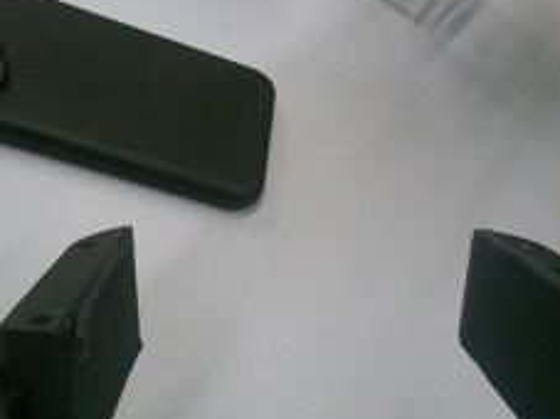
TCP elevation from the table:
6.6 cm
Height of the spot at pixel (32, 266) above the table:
0.0 cm
